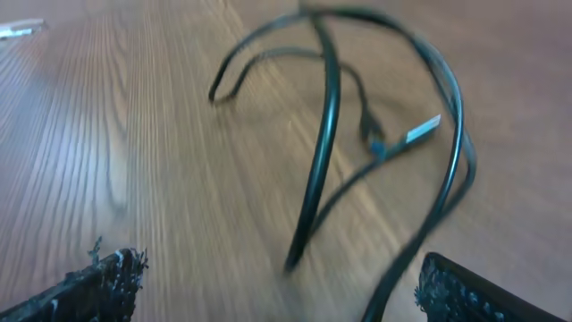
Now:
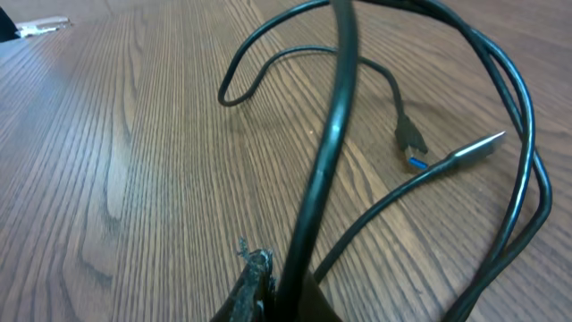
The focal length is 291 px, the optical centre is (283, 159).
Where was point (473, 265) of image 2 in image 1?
[420, 221]
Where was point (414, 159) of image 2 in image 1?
[375, 144]
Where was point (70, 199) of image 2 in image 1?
[76, 191]
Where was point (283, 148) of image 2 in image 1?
[267, 138]
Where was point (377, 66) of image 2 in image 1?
[346, 68]
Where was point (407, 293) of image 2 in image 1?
[370, 246]
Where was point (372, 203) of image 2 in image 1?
[342, 179]
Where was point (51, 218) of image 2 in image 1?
[61, 209]
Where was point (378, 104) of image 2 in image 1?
[346, 100]
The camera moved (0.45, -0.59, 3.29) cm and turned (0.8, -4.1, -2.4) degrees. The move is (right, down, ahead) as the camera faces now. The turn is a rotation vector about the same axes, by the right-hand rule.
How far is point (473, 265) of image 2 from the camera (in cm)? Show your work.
In image 1: (420, 221)
Lens distortion: small
With the camera's turn undone = (420, 221) rotated by (-0.8, 4.1, 2.4) degrees = (444, 234)
Parallax in y = 234 − 265 = -31 px
Pixels from centre = 234 − 159 = 75 px
Depth = (focal length × move down − pixels from centre × move ahead) / parallax = (291 × (-0.59) − 75 × 3.29) / (-31) = (-171.69 − 246.75) / (-31) = -418.44 / (-31) = 13.5 cm
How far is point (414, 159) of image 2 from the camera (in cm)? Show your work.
In image 1: (375, 144)
Lens distortion: small
With the camera's turn undone = (375, 144) rotated by (-0.8, 4.1, 2.4) degrees = (399, 152)
Parallax in x = 399 − 414 = -15 px
Pixels from centre = 399 − 283 = 116 px
Depth = (focal length × move right − pixels from centre × move ahead) / parallax = (291 × 0.45 − 116 × 3.29) / (-15) = (130.95 − 381.64) / (-15) = -250.69 / (-15) = 16.7 cm
